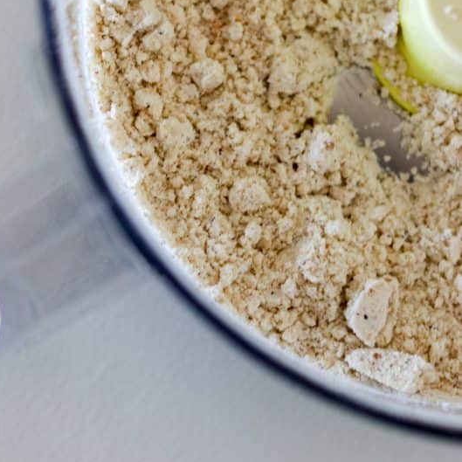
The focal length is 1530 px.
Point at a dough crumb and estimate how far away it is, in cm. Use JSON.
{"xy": [393, 369], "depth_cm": 35.1}
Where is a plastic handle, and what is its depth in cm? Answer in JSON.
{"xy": [9, 265], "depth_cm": 35.4}
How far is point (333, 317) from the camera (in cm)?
35.7
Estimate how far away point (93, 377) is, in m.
0.383
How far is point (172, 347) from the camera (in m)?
0.382
